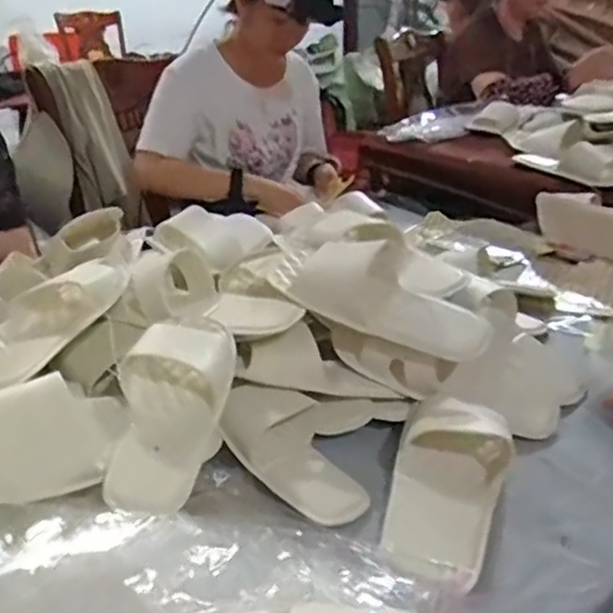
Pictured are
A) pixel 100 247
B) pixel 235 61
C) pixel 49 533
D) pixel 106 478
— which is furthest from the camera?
pixel 235 61

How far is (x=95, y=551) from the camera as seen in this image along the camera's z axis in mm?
479

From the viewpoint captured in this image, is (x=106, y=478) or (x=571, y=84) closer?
(x=106, y=478)

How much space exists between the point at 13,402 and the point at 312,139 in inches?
40.81

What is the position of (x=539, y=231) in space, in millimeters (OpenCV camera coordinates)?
(415, -133, 1181)

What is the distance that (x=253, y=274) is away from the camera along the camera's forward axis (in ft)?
2.898

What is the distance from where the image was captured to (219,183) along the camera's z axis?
1216 millimetres

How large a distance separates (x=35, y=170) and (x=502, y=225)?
0.977m

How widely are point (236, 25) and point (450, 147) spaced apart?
480 mm

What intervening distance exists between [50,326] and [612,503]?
0.579 m

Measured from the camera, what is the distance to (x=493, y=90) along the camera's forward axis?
1665 mm

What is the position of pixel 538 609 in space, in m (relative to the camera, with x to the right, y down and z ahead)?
(0.189, 0.246, 0.542)

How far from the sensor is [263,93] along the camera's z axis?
131.5 centimetres

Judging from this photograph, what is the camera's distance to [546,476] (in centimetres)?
66.0

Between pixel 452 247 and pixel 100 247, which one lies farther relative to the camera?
pixel 452 247

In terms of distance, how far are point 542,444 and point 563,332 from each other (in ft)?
0.810

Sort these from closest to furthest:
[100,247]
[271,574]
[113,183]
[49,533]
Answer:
1. [271,574]
2. [49,533]
3. [100,247]
4. [113,183]

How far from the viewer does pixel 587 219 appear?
1063 millimetres

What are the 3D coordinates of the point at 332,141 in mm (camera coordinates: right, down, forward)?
(67, -431, 1732)

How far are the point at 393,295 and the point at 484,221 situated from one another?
0.537 meters

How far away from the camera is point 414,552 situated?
1.862 feet

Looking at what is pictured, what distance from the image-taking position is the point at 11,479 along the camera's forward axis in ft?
1.801
